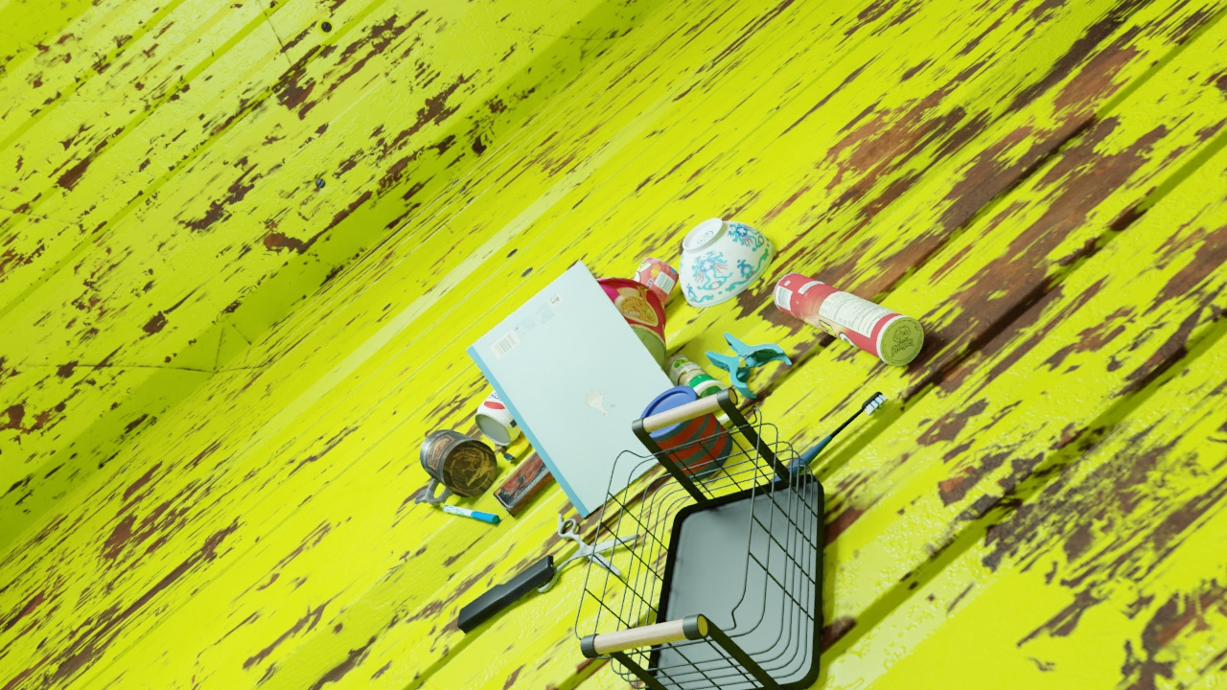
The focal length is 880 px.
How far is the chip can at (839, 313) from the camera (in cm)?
96.8
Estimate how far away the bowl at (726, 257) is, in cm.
123.7
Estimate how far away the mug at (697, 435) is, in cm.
96.4
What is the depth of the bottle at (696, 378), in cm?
106.0
